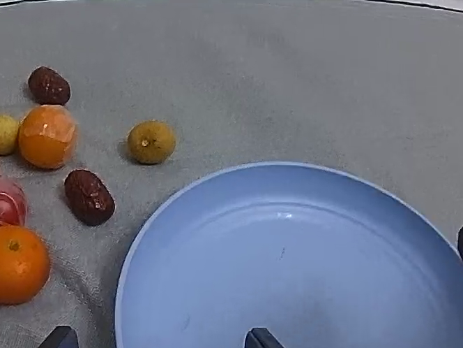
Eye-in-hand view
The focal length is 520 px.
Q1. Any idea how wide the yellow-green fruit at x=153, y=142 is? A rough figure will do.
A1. approx. 0.03 meters

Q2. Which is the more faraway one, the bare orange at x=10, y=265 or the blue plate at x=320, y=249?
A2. the blue plate

